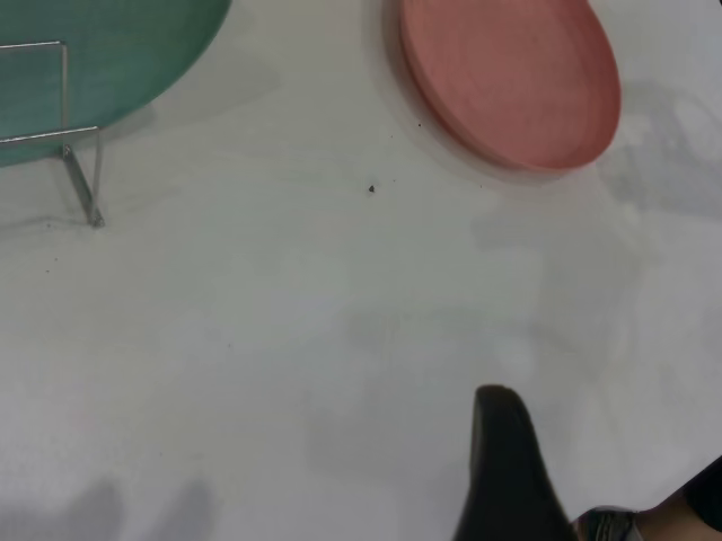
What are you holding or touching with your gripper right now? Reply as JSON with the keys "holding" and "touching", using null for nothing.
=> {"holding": null, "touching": null}
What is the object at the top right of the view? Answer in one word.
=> Plate
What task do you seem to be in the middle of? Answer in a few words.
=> Probably placing plates in a rack
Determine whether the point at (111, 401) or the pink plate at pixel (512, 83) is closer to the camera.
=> point at (111, 401)
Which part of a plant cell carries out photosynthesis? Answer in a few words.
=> The chloroplast
